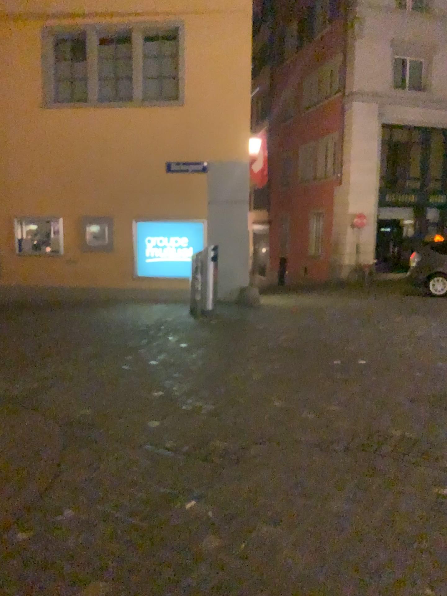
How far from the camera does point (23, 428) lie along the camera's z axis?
12.4ft

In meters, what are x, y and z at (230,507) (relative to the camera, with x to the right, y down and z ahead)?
(0.04, 1.16, 2.68)

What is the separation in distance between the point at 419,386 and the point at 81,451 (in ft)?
10.0

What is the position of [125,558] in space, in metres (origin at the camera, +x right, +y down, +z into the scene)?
(-0.44, 1.21, 2.28)

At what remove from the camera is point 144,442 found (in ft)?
11.5

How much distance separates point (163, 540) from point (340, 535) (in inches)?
33.6

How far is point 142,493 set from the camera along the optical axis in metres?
2.84

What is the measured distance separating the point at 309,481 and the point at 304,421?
3.16 feet

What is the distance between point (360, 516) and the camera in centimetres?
257

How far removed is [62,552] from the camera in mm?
2342

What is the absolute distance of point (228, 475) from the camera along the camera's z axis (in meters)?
3.05

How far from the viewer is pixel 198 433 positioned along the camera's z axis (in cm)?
368

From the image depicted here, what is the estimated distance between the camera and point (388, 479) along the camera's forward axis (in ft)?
9.68

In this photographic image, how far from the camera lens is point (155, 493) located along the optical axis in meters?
2.83

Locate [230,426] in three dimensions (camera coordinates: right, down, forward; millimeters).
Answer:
(60, 1025, 3812)
